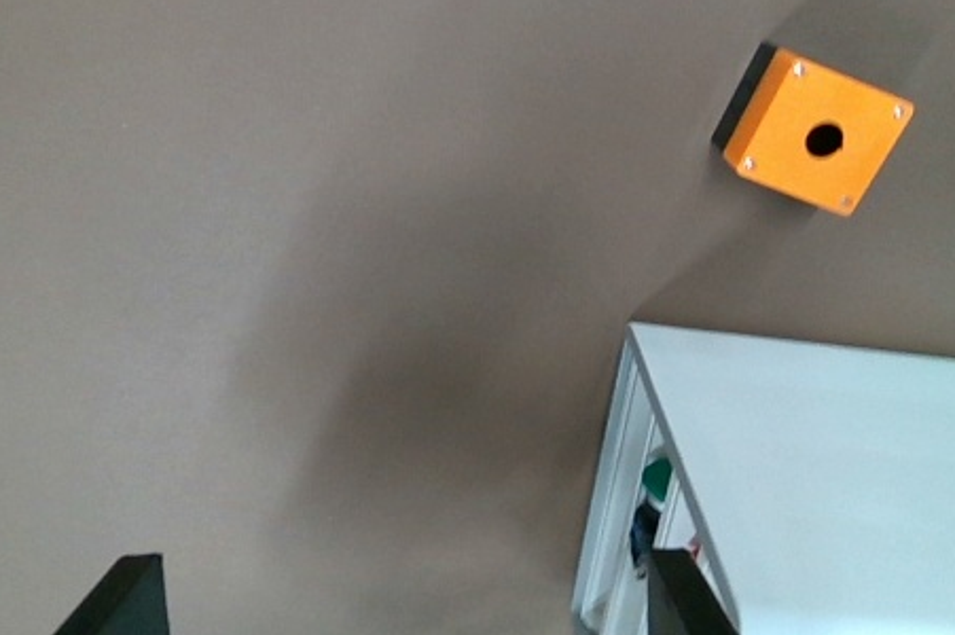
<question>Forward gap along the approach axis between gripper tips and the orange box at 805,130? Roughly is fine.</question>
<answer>12in</answer>
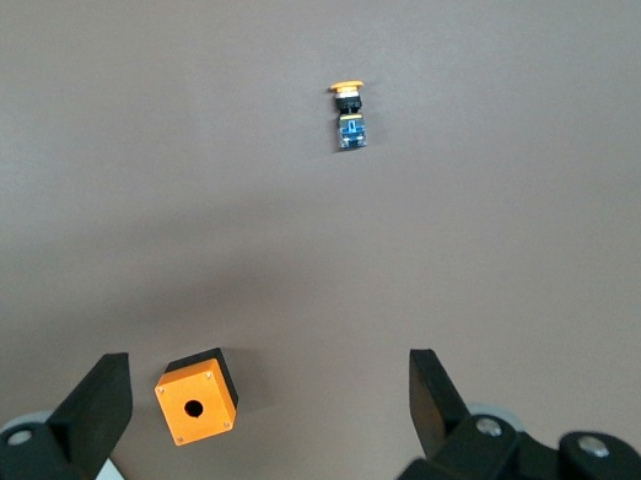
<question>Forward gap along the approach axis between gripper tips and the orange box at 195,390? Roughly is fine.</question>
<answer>14in</answer>
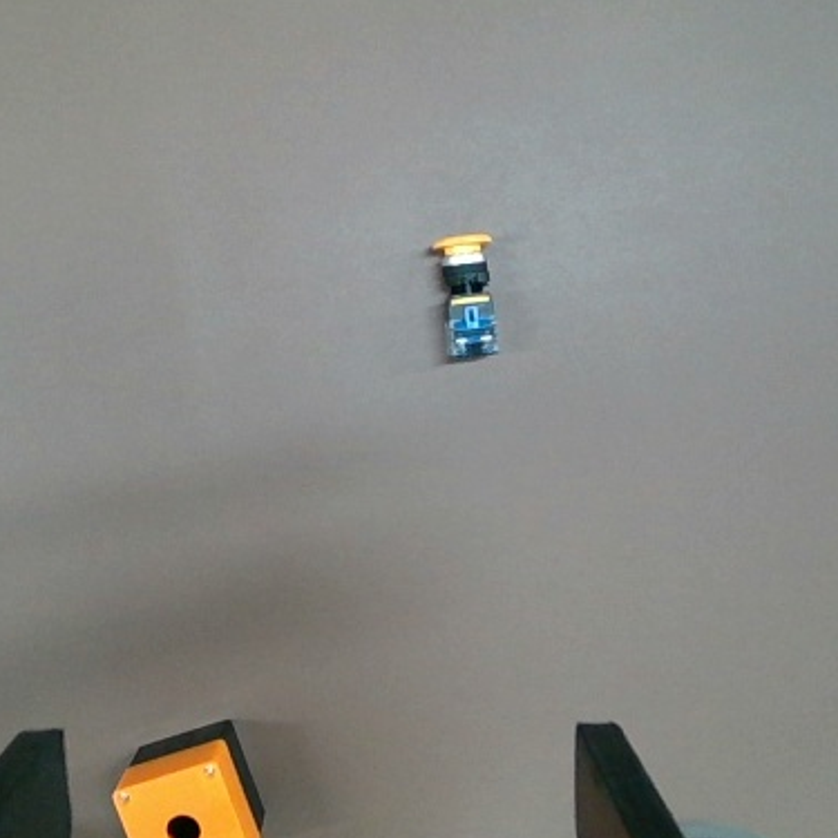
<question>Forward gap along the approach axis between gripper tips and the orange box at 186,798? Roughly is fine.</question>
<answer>14in</answer>
